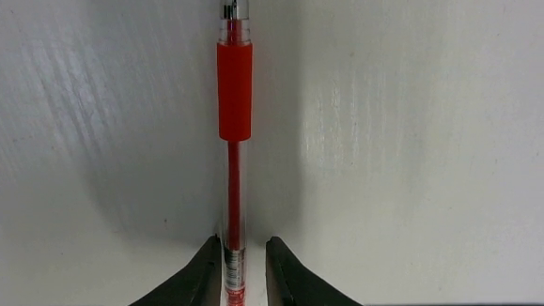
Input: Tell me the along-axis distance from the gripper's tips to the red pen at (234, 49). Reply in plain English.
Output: Measured along the approach axis, the fingertips are short of the red pen by 0.018 meters.
